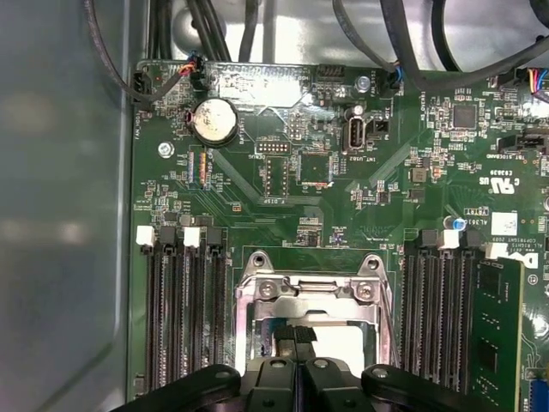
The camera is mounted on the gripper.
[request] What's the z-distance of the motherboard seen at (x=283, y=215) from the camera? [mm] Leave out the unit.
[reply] 167
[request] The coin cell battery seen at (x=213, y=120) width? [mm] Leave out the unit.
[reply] 23
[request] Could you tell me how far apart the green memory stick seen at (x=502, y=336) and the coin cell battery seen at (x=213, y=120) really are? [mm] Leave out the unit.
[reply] 160
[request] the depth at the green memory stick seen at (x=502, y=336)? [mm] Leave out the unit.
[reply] 145
